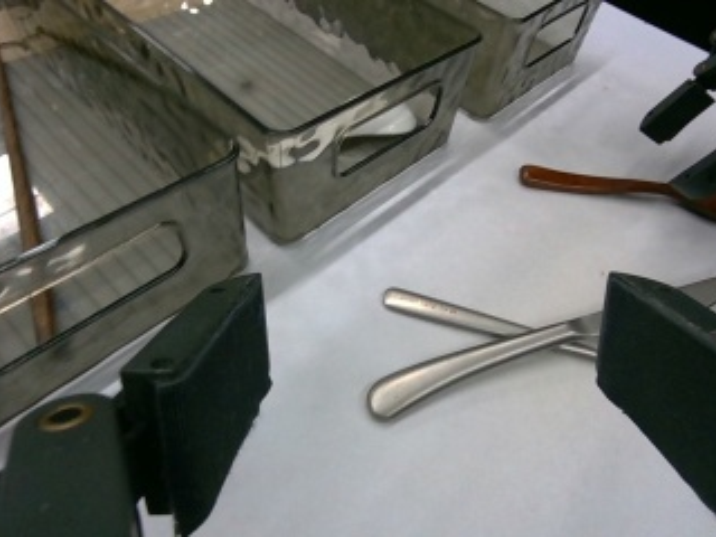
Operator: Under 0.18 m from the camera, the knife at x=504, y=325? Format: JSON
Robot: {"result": false}
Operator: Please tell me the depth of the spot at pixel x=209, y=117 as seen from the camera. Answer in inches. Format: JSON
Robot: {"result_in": 8.3}
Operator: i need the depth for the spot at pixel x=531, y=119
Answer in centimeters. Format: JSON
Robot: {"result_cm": 36.1}
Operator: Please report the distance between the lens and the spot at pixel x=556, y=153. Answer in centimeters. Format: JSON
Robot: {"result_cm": 33.9}
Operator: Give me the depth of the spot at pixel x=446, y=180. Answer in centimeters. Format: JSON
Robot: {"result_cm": 31.1}
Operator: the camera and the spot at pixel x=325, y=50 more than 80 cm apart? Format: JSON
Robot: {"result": false}
